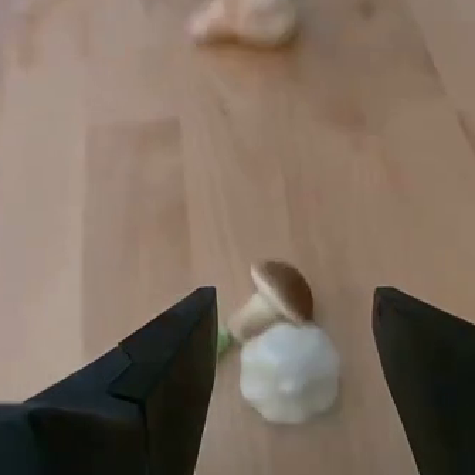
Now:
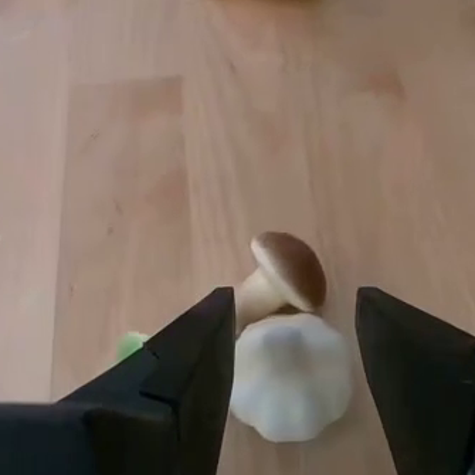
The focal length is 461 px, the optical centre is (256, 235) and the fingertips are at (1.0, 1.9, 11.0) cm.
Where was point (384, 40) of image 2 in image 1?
[350, 84]
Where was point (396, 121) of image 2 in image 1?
[360, 153]
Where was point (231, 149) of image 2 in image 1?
[223, 179]
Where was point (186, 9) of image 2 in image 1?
[181, 60]
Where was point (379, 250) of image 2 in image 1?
[346, 260]
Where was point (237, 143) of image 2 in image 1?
[227, 174]
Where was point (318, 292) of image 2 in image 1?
[307, 308]
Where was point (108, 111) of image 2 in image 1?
[120, 148]
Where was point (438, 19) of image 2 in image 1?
[396, 64]
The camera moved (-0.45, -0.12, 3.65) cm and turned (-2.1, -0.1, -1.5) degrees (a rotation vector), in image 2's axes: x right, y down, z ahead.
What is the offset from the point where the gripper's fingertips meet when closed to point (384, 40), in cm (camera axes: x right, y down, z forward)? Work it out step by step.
Match in image 1: (350, 84)
Lens distortion: small
Corrected for the turn = (350, 84) rotated by (2.1, 0.1, 1.5) degrees = (356, 68)
Shift in x = 356 - 384 = -28 px
Pixels from centre = 356 - 256 = 100 px
Depth = (focal length · move right - pixels from centre · move ahead) / shift = (461 · (-0.45) - 100 · 3.65) / (-28) = (-207.45 - 365) / (-28) = -572.45 / (-28) = 20.4 cm
Right of the camera = (x - centre x) · depth / focal length = (384 - 256) · 20.4 / 461 = 5.7 cm
Down from the camera = (y - centre y) · depth / focal length = (40 - 235) · 20.4 / 461 = -8.6 cm
From the fingertips = (right, down, depth) - fingertips = (5.7, -8.6, 20.4) - (1.0, 1.9, 11.0) = (4.7, -10.5, 9.4) cm
Is that point where the fingertips would close? no
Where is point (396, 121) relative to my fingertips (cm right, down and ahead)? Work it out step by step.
Match in image 1: (360, 153)
Lens distortion: small
Corrected for the turn = (360, 153) rotated by (2.1, 0.1, 1.5) degrees = (364, 138)
Shift in x = 364 - 396 = -32 px
Pixels from centre = 364 - 256 = 108 px
Depth = (focal length · move right - pixels from centre · move ahead) / shift = (461 · (-0.45) - 108 · 3.65) / (-32) = (-207.45 - 394.2) / (-32) = -601.65 / (-32) = 18.8 cm
Right of the camera = (x - centre x) · depth / focal length = (396 - 256) · 18.8 / 461 = 5.7 cm
Down from the camera = (y - centre y) · depth / focal length = (121 - 235) · 18.8 / 461 = -4.6 cm
From the fingertips = (right, down, depth) - fingertips = (5.7, -4.6, 18.8) - (1.0, 1.9, 11.0) = (4.7, -6.5, 7.8) cm
Is that point where the fingertips would close? no
